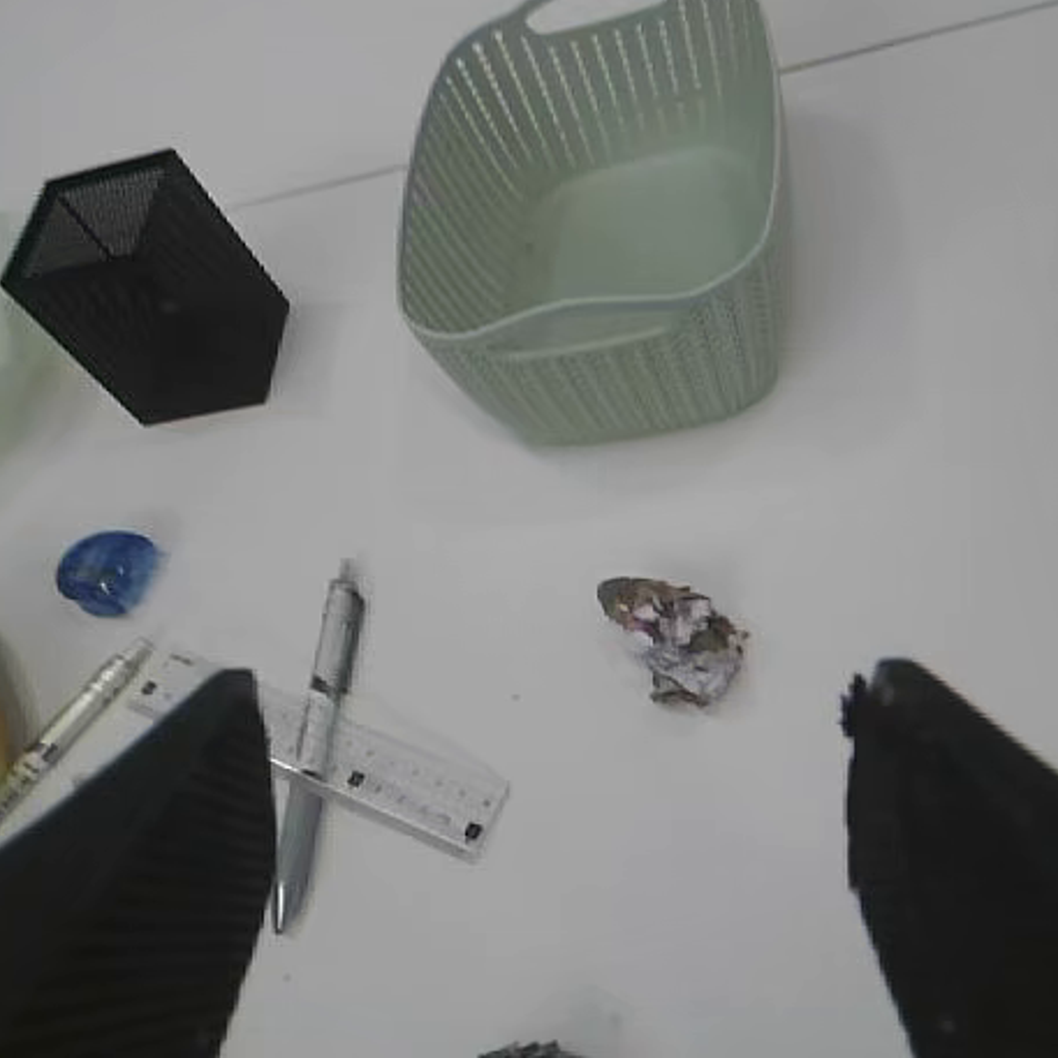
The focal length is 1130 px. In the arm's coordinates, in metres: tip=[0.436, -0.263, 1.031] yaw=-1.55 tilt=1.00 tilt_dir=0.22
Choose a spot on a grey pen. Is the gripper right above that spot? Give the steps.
Grey pen: pixel (341, 605)
Going straight down, the gripper lands at: (806, 987)
Gap right in the image ≈ -0.171 m
Gap up in the image ≈ 0.151 m
Image right, in the arm's axes = (cos(yaw), sin(yaw)) = (cos(-1.55), sin(-1.55)) = (0.021, -1.000)
Image up, in the arm's axes = (-sin(yaw), cos(yaw)) = (1.000, 0.021)
Move = gap right × image right + gap up × image up = -0.171 × (0.021, -1.000) + 0.151 × (1.000, 0.021) = (0.147, 0.174) m
Target = tip + move = (0.436, -0.263) + (0.147, 0.174) = (0.583, -0.089) m
Distance to move = √(0.147² + 0.174²) = 0.228 m
Lined up (within 0.02 m)? 0.228 ≥ 0.02, so no
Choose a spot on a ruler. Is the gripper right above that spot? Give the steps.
Ruler: pixel (413, 790)
Going straight down, the gripper lands at: (806, 987)
Gap right in the image ≈ -0.134 m
Gap up in the image ≈ 0.071 m
Image right, in the arm's axes = (cos(yaw), sin(yaw)) = (cos(-1.55), sin(-1.55)) = (0.021, -1.000)
Image up, in the arm's axes = (-sin(yaw), cos(yaw)) = (1.000, 0.021)
Move = gap right × image right + gap up × image up = -0.134 × (0.021, -1.000) + 0.071 × (1.000, 0.021) = (0.068, 0.135) m
Target = tip + move = (0.436, -0.263) + (0.068, 0.135) = (0.504, -0.128) m
Distance to move = √(0.068² + 0.135²) = 0.151 m
Lined up (within 0.02 m)? 0.151 ≥ 0.02, so no
